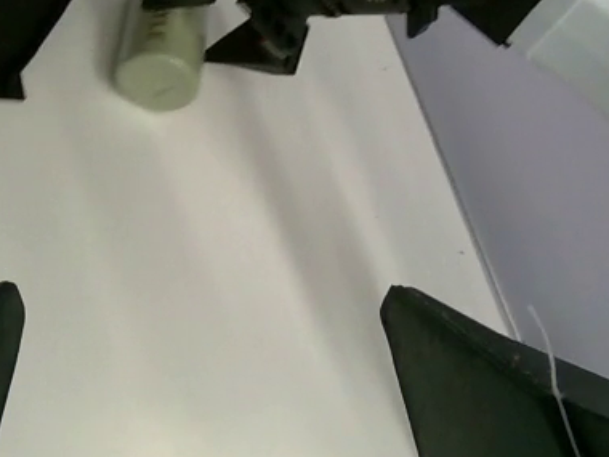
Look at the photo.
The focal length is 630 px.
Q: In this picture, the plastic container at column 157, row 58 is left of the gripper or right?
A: Left, no doubt.
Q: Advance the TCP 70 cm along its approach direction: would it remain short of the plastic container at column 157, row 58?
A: No
